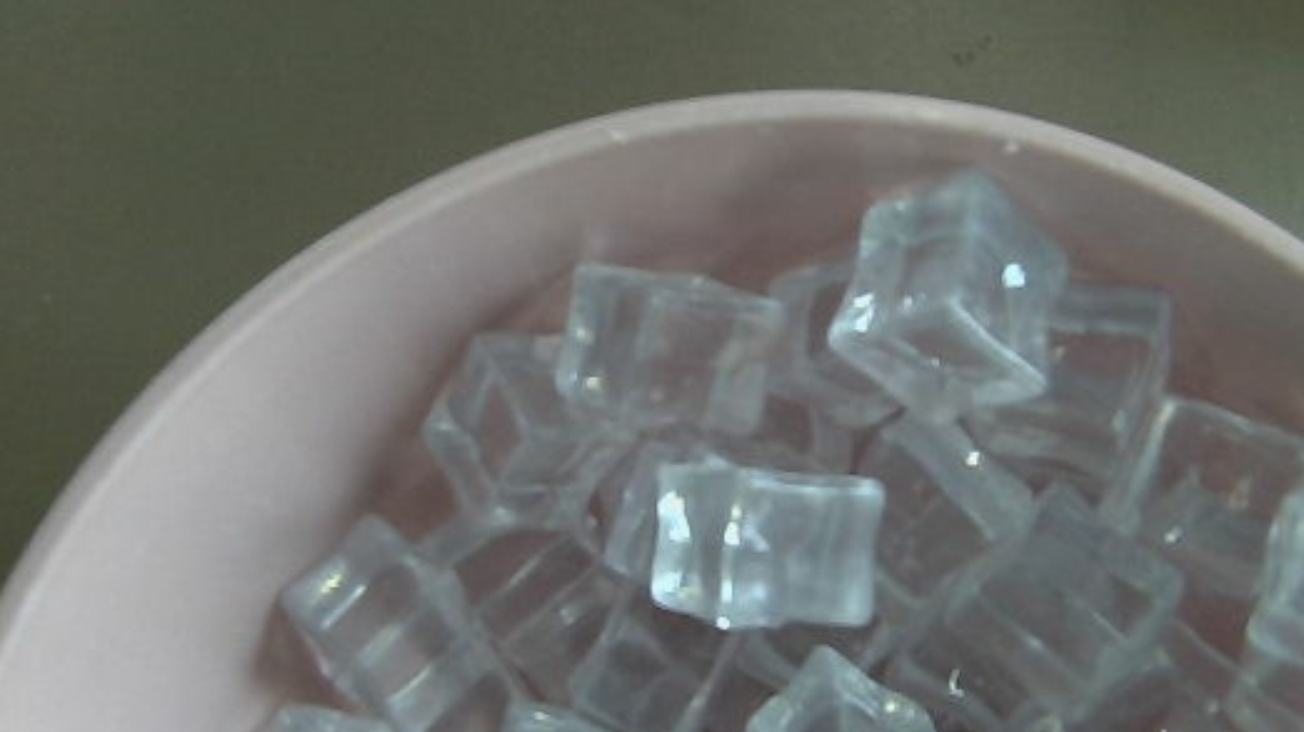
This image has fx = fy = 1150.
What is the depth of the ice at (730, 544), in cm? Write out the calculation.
Physical size ≈ 3.1 cm
Edge pixels: (653, 536), (872, 559)
Apparent size = √((872 − 653)² + (559 − 536)²) = 220 px
Distance = focal length × physical size ÷ apparent size = 1150 × 3.1 ÷ 220 = 16.2 cm
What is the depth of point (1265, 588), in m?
0.148
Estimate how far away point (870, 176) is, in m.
0.145
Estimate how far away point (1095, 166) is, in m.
0.139
